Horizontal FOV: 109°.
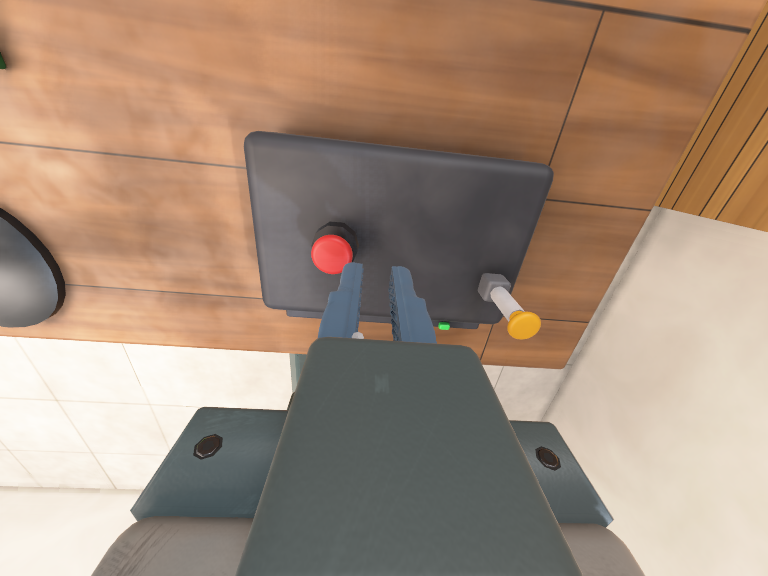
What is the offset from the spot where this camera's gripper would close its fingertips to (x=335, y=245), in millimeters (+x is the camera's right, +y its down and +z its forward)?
(-27, -21, 13)

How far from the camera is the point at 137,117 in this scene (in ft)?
0.707

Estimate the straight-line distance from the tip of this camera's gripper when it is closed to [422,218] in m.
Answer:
0.066

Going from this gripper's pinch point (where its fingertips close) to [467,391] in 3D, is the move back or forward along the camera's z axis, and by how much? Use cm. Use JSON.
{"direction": "back", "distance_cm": 12.7}

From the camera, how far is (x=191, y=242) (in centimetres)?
26.4

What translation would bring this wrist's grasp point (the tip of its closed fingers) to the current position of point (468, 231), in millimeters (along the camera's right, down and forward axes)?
(69, -36, 41)

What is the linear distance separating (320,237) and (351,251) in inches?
0.89

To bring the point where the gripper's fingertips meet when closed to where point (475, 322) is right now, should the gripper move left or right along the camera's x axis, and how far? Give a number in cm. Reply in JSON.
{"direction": "right", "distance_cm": 8.9}

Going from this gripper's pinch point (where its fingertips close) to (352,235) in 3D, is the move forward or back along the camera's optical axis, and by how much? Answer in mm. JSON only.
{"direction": "forward", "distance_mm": 28}

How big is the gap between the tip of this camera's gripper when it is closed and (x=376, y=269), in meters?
0.055

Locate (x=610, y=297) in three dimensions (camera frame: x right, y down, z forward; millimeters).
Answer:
(989, 41, 1196)

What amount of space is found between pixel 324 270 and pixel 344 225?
3.7cm

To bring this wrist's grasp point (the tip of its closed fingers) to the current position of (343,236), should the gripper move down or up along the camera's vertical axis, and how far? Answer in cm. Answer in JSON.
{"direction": "up", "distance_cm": 3.0}

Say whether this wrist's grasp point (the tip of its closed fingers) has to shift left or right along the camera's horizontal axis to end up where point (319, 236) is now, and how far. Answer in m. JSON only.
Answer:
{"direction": "left", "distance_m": 0.042}

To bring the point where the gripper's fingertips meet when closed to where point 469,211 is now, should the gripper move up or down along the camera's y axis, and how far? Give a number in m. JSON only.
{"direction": "up", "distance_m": 0.050}

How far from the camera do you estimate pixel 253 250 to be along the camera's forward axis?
27.0 cm

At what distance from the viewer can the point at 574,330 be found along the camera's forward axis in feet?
1.073

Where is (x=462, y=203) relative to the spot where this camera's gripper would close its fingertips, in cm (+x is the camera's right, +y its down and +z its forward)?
(6.2, -5.5, 3.1)

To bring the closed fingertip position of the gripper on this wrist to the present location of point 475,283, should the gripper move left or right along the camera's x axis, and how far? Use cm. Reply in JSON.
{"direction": "right", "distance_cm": 8.2}

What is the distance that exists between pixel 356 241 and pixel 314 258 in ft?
0.115
